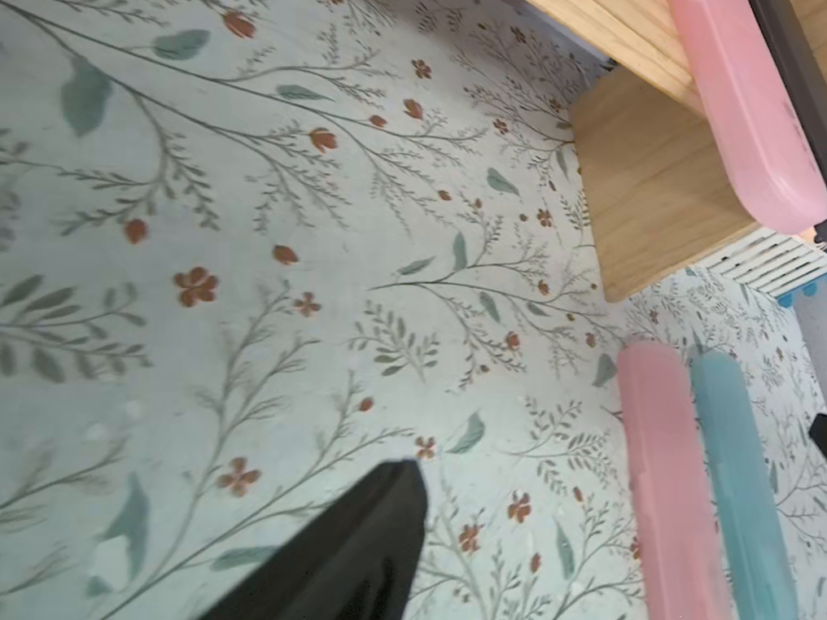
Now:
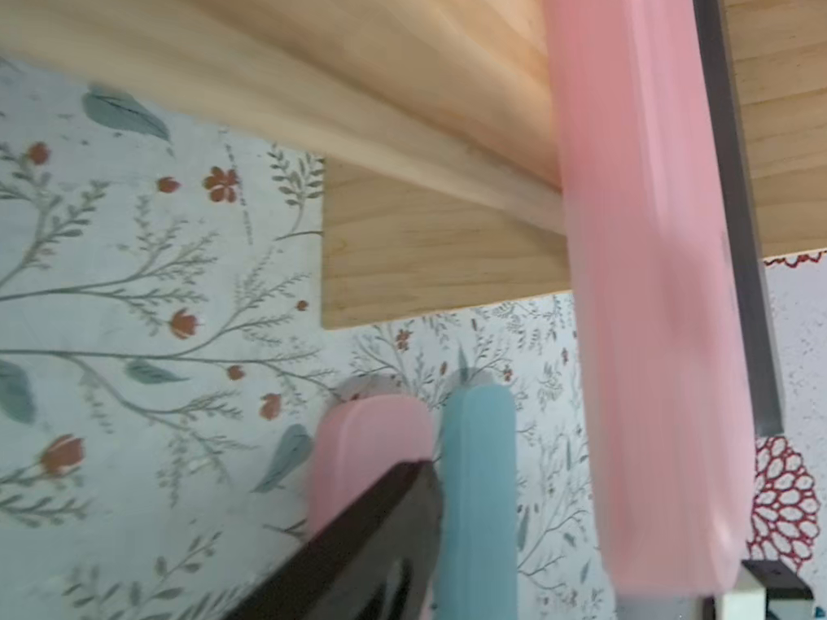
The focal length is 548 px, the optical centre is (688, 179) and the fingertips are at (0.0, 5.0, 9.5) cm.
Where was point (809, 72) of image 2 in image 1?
out of view
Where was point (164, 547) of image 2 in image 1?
[559, 399]
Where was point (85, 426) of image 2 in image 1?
[517, 329]
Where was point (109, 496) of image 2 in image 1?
[533, 365]
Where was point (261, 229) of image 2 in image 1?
[566, 242]
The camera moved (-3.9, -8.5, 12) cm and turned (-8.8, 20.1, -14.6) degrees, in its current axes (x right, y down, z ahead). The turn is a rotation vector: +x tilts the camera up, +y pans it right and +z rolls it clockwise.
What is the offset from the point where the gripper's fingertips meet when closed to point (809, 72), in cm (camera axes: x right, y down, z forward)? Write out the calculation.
Same point in image 1: out of view, so can't triangulate
Depth: about 25.2 cm
Right of the camera: about 5.6 cm
Down from the camera: about -4.6 cm
Offset = (right, down, depth) - fingertips = (5.6, -4.6, 25.2) - (0.0, 5.0, 9.5) = (5.6, -9.6, 15.7) cm
Is that point where the fingertips would close? no
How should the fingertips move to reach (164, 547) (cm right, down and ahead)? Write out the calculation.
Same point in image 1: (559, 399)
Lens distortion: small
With the camera's turn undone = (559, 399) rotated by (8.8, -20.1, 14.6) degrees = (291, 266)
Disparity in y = 266 - 547 = -281 px
Pixels from centre = 266 - 179 = 87 px
Depth = (focal length * move down - pixels from centre * move ahead) / disparity = (548 * (-8.5) - 87 * 12) / (-281) = (-4658 - 1044) / (-281) = -5702 / (-281) = 20.3 cm
Right of the camera: about -19.5 cm
Down from the camera: about 12.9 cm
Offset = (right, down, depth) - fingertips = (-19.5, 12.9, 20.3) - (0.0, 5.0, 9.5) = (-19.5, 7.9, 10.8) cm
Is that point where the fingertips would close? no
